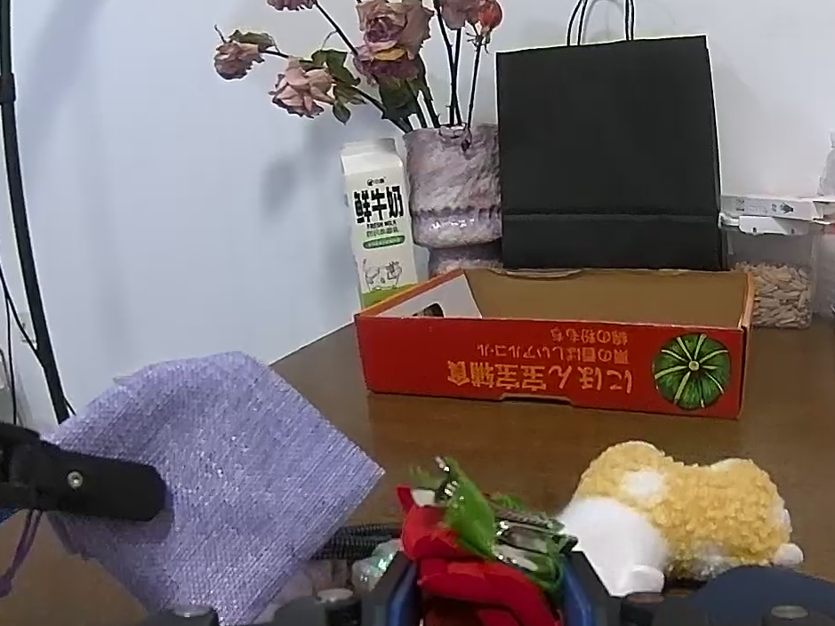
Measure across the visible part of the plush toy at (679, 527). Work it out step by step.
True size: about 5.8 cm
Edge pixels: (666, 454), (689, 578)
Size in the image = sqrt((689 - 666)^2 + (578 - 454)^2) = 126 px
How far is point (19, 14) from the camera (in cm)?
106.4
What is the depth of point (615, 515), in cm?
27.3
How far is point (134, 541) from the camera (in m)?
0.191
